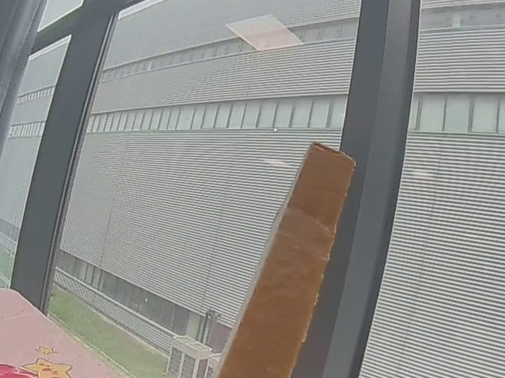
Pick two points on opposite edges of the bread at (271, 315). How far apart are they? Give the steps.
Real size ≈ 1.2 cm
Opposite edges: (244, 306), (308, 329)
Size in pixels = √((308 − 244)² + (329 − 306)²) = 68 px
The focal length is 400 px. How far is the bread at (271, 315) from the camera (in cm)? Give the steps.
Depth = focal length × real size ÷ size in pixels = 400 × 1.2 ÷ 68 = 7.1 cm
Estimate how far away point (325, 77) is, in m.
0.93
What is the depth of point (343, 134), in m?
0.76
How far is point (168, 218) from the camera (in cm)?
122.1
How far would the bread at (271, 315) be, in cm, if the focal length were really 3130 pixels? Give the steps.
Depth = focal length × real size ÷ size in pixels = 3130 × 1.2 ÷ 68 = 55.2 cm
